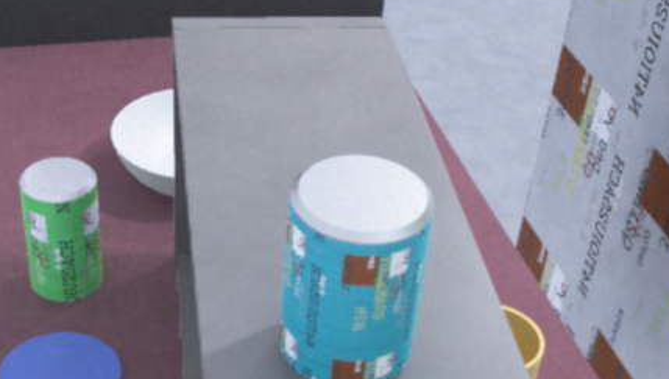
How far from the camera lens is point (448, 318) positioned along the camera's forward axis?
0.663 meters

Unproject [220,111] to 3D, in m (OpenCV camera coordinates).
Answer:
(-0.084, -0.058, 0.828)

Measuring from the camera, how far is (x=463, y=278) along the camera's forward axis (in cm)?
69.4

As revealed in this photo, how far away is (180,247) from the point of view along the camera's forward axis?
3.482 feet

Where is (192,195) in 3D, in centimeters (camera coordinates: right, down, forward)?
(-9.4, 0.4, 74.1)

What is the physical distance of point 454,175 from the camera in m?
1.242

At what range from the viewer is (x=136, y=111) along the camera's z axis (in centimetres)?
120.7

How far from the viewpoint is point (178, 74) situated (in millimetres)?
867

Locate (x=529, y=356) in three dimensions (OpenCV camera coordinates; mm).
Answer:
(159, 136, 918)

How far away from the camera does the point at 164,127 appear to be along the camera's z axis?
123.2cm

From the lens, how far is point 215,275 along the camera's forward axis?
0.677 metres

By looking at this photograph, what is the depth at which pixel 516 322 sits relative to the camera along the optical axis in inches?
36.19
